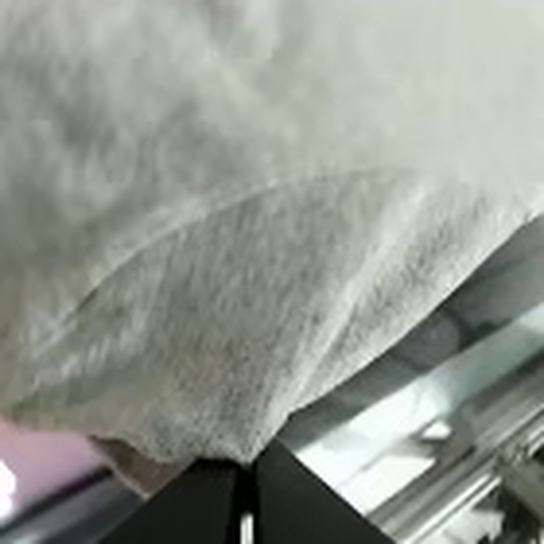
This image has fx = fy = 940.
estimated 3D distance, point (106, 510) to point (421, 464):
27.1 cm
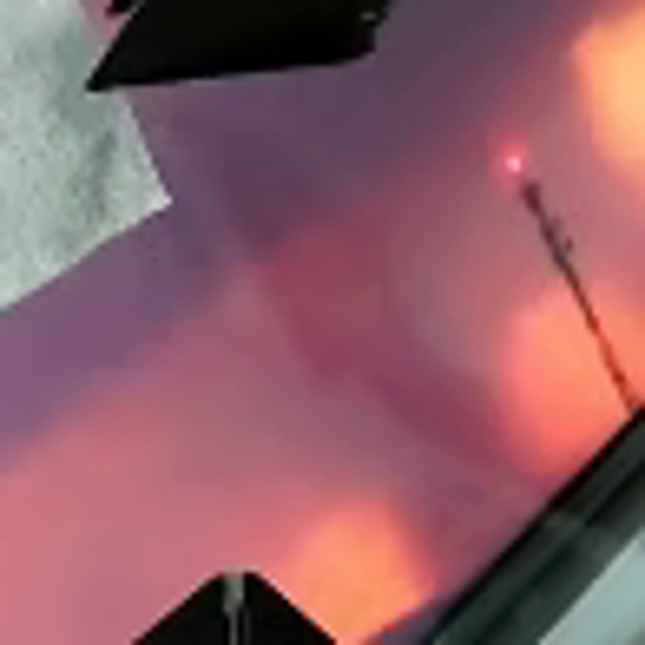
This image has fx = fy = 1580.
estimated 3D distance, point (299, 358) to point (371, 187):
7.4 cm
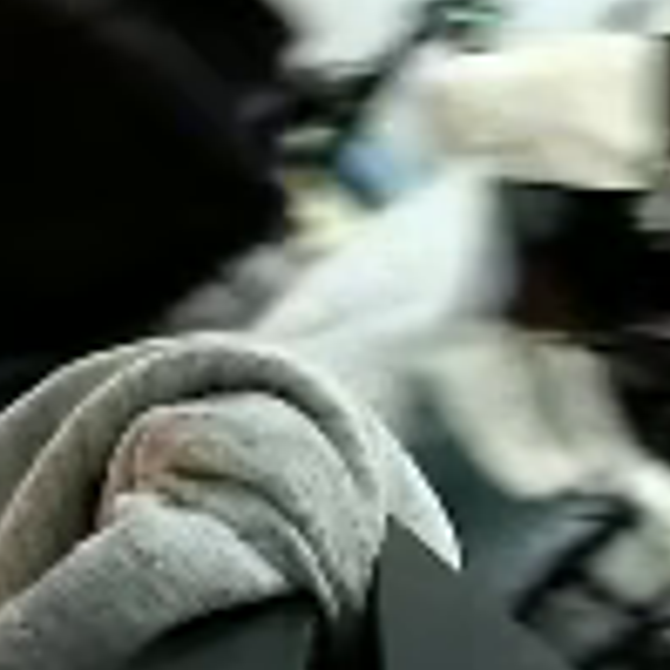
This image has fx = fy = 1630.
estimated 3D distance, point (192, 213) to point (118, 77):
20.1 cm
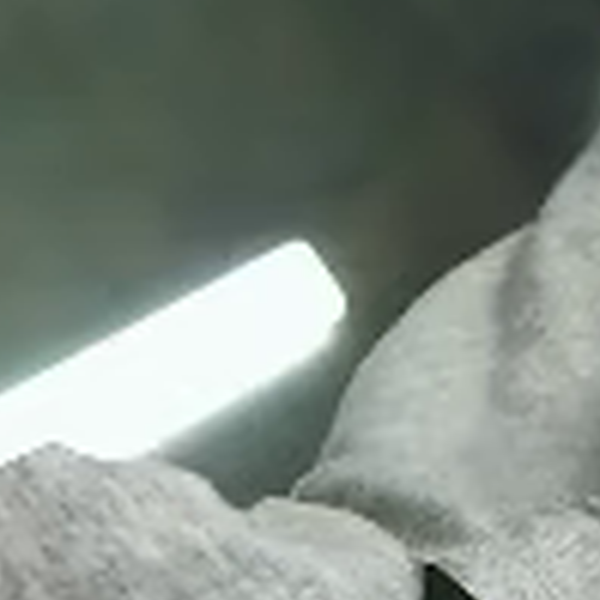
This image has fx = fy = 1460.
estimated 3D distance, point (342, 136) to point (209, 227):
8.4 cm
